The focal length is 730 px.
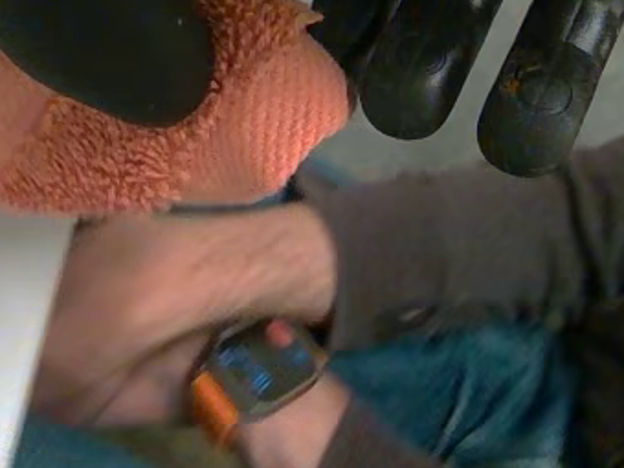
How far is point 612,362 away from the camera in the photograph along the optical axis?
0.42 metres

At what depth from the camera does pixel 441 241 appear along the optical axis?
0.37 m

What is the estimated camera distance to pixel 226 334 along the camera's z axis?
0.31 meters

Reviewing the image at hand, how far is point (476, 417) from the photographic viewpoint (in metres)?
0.39

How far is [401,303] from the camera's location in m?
0.37

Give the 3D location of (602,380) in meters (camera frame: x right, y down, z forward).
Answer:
(0.160, 0.080, 0.410)

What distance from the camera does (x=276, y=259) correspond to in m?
0.32

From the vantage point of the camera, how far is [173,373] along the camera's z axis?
30.3 centimetres

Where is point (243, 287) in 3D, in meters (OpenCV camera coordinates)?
(-0.029, 0.022, 0.310)

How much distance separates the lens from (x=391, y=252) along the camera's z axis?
36.0cm

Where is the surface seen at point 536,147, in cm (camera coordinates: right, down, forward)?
(3.7, -1.5, 12.0)

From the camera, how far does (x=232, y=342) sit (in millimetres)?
310
